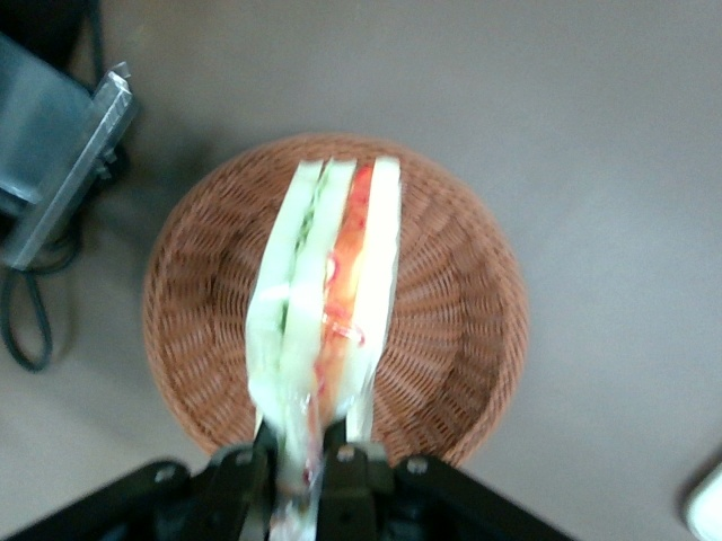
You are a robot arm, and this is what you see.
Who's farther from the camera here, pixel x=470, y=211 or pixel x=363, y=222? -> pixel x=470, y=211
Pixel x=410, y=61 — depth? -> about 13 inches
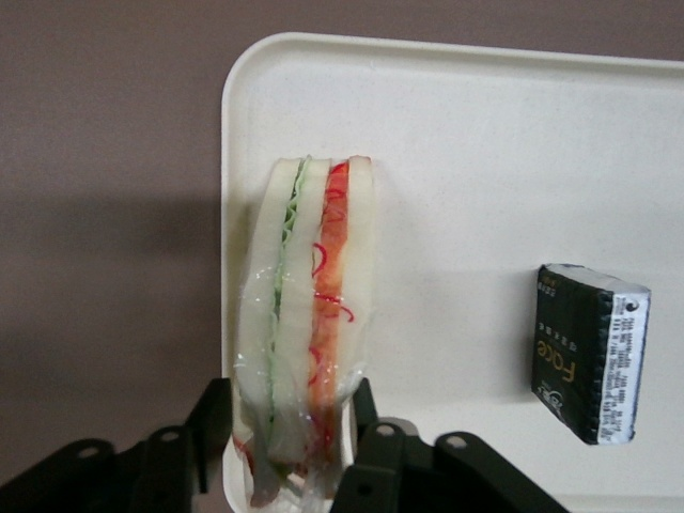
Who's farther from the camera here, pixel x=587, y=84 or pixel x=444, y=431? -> pixel x=444, y=431
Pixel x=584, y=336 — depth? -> about 7 inches
